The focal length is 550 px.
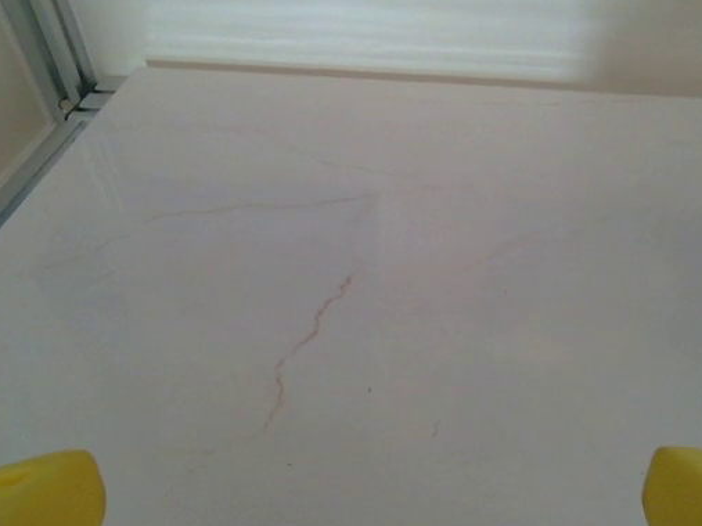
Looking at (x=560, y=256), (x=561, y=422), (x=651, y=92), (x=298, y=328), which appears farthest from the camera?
(x=651, y=92)

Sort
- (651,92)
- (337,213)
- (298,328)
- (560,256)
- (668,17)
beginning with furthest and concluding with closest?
(651,92) > (668,17) > (337,213) > (560,256) > (298,328)

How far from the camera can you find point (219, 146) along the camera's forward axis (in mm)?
375

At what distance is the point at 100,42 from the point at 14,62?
0.076m

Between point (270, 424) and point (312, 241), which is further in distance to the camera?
point (312, 241)

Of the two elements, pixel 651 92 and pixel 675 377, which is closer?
pixel 675 377

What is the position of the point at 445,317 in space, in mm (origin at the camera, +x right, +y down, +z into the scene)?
(46, 27, 266)

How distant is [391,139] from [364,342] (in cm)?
17.6

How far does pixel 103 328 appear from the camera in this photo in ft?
0.863

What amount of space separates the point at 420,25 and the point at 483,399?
0.312 metres

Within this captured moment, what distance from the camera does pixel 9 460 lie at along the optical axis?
215 mm

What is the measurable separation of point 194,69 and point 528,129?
272 mm

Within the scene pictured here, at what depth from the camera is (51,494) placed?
3.20 inches

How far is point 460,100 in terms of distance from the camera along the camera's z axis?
0.419 metres

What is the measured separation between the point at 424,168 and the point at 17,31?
322 millimetres

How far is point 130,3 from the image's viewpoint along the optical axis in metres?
0.440

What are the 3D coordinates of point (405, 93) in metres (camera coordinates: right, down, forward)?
(0.042, -0.132, 0.426)

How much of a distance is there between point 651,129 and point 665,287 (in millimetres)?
163

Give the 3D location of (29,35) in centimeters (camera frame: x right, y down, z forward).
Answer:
(-24.5, -17.4, 42.1)

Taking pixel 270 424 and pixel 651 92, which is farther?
pixel 651 92

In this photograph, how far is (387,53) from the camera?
1.459 ft

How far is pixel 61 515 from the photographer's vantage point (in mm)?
83

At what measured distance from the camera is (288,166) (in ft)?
1.171
